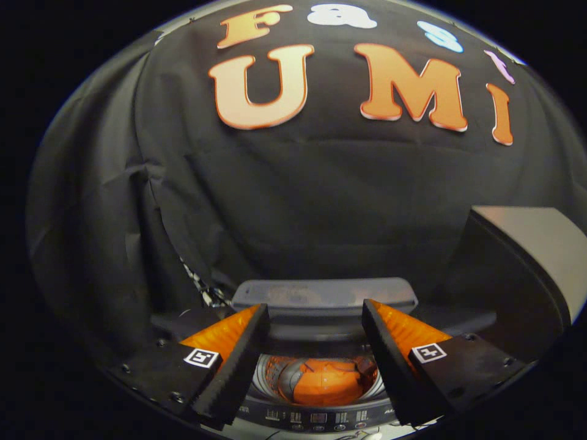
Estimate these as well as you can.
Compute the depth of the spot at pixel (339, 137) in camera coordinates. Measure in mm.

484

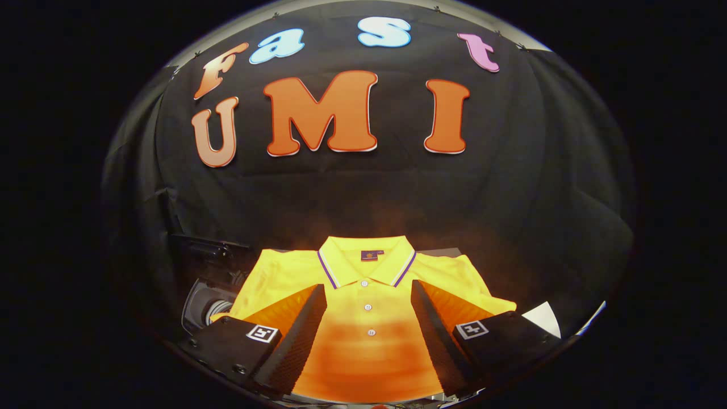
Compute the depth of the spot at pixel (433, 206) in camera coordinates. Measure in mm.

672

